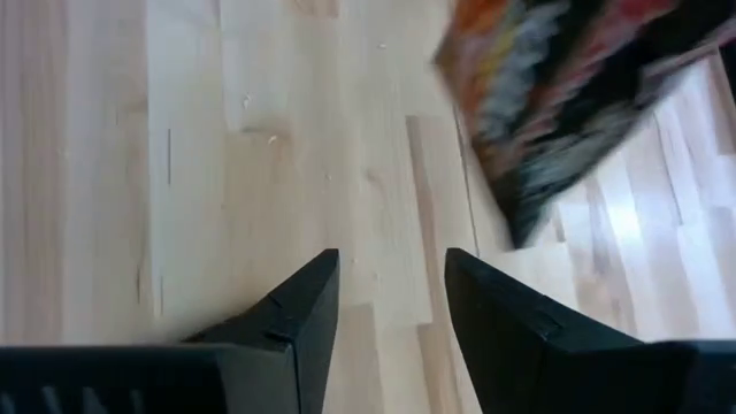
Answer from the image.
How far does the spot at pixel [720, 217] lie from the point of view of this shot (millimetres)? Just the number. 375
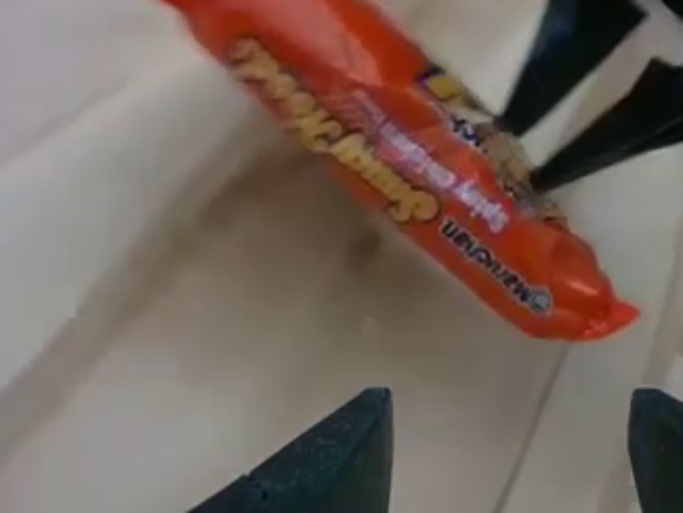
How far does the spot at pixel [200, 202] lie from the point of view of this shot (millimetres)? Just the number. 224
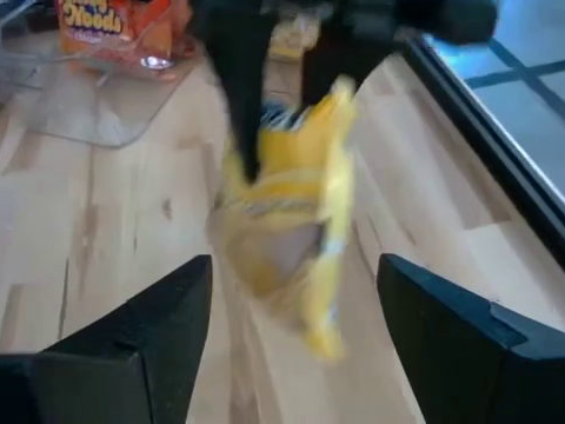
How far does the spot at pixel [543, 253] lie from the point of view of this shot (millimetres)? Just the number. 286
